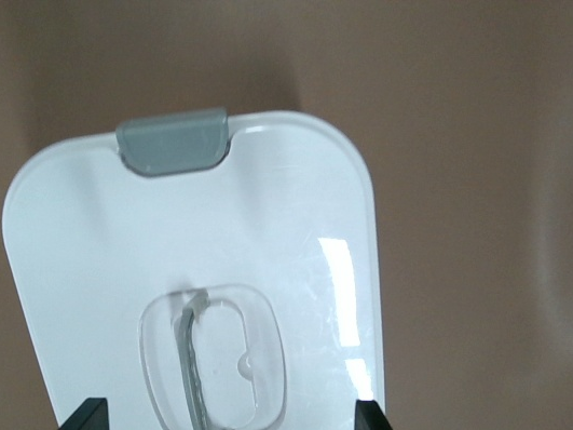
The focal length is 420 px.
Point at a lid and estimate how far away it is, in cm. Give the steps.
Position in the image: (205, 296)
Edge pixels: (28, 327), (379, 309)
Apparent size = √((379 - 28)² + (327 - 309)²) = 351 px
Actual size ≈ 23.5 cm
Distance = focal length × actual size / apparent size = 420 × 23.5 / 351 = 28.1 cm
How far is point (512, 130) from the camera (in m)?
0.409
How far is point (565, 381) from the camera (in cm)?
48.8
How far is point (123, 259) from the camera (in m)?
0.266
